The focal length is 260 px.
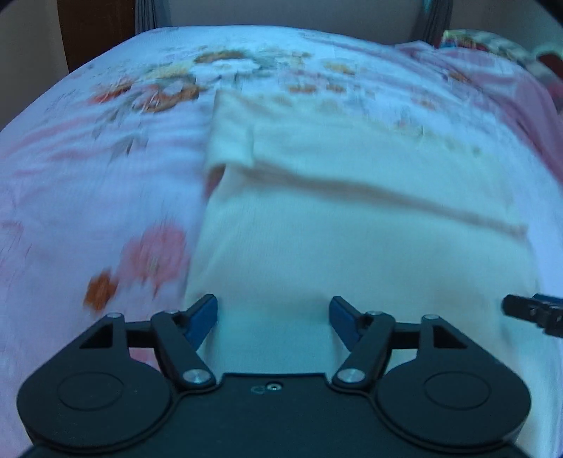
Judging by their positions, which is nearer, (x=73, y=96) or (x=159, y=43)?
(x=73, y=96)

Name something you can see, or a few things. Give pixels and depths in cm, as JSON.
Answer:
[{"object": "cream cloth", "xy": [352, 247], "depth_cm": 19.4}, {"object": "flowered bedsheet", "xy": [88, 183], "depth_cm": 22.3}]

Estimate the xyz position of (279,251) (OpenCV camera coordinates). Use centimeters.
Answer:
(0.3, 0.9, 18.6)

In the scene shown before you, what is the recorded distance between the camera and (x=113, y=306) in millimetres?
151

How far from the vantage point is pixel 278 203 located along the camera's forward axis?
0.215m

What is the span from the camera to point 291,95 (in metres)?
0.333

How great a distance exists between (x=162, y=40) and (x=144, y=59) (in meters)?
0.275

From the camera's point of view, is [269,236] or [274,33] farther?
[274,33]

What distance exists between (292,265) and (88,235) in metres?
0.175

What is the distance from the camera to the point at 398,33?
3.900ft

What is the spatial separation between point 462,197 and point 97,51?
7.921 ft

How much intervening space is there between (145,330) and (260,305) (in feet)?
0.275

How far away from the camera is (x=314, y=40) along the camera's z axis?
65.7cm

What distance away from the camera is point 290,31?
0.765m

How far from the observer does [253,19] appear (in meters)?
1.250

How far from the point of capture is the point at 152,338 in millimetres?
86

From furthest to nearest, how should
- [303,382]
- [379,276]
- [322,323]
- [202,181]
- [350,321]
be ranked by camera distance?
[202,181], [379,276], [322,323], [350,321], [303,382]

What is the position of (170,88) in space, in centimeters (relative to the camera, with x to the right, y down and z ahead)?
(-17.2, -24.5, 35.3)
